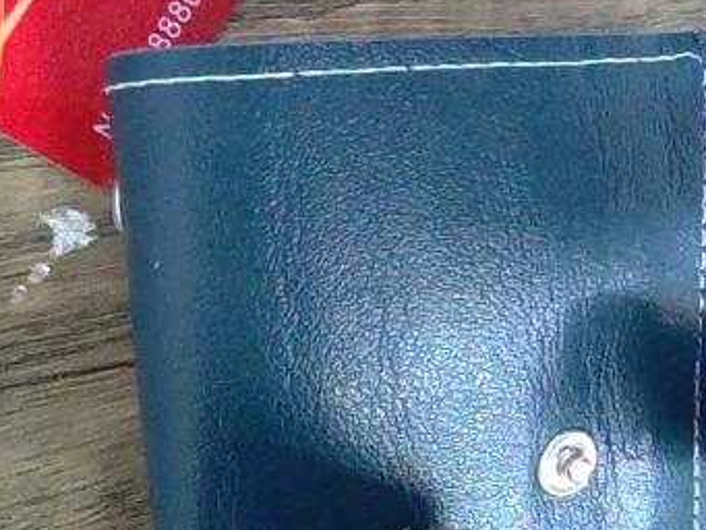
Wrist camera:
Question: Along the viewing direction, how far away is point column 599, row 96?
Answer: around 9.3 centimeters

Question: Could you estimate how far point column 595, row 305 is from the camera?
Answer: around 9.7 centimeters

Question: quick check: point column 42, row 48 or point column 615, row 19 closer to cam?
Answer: point column 42, row 48

